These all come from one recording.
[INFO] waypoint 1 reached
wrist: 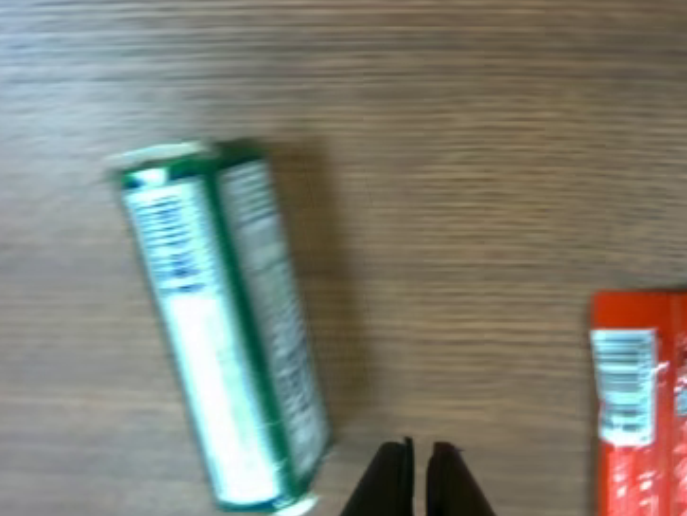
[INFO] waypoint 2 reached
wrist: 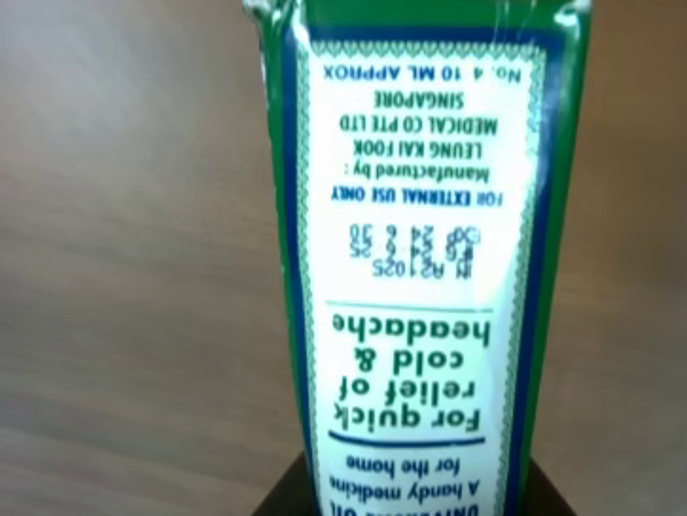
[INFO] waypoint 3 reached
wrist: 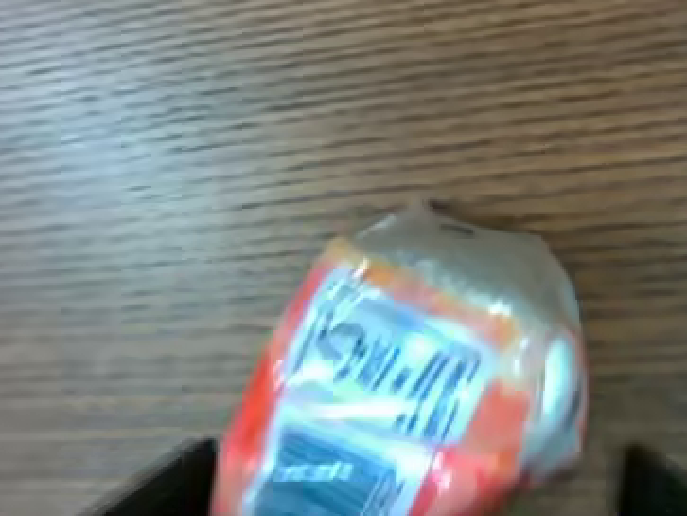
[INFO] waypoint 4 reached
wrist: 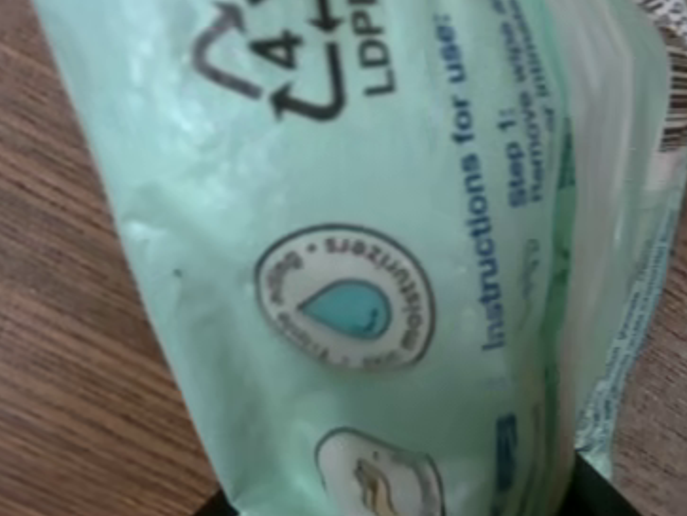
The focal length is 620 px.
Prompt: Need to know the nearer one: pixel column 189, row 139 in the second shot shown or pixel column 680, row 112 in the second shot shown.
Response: Pixel column 680, row 112 in the second shot shown.

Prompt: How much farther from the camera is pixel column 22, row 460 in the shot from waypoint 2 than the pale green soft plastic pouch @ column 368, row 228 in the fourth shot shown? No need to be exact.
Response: 17 centimetres.

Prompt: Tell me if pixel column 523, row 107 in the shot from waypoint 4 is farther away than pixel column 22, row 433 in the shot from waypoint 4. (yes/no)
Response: No.

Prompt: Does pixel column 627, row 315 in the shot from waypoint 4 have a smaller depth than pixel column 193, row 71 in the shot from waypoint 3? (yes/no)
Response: Yes.

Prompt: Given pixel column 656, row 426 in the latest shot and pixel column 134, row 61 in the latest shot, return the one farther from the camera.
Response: Pixel column 656, row 426 in the latest shot.

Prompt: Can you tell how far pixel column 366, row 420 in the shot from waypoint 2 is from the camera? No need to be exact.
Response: Approx. 6 centimetres.

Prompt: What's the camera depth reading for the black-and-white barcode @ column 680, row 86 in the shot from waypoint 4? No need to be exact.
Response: Approx. 8 centimetres.

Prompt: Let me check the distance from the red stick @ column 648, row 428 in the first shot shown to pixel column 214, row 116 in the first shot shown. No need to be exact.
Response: Approx. 15 centimetres.

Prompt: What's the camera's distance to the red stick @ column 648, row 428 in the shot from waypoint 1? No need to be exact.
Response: Approx. 16 centimetres.

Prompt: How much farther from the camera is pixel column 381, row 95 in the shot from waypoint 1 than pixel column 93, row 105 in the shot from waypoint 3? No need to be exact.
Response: 4 centimetres.

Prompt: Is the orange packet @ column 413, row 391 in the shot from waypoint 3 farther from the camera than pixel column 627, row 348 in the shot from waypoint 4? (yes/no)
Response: No.

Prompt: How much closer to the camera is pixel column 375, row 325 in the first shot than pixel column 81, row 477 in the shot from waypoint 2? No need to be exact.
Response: 5 centimetres.

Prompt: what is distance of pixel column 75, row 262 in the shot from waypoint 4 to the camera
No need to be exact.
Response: Approx. 10 centimetres.

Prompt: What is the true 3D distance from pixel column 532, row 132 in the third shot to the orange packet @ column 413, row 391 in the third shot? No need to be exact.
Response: Approx. 6 centimetres.

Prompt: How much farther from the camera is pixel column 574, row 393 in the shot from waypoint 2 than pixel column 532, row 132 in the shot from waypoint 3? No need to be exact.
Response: 10 centimetres.

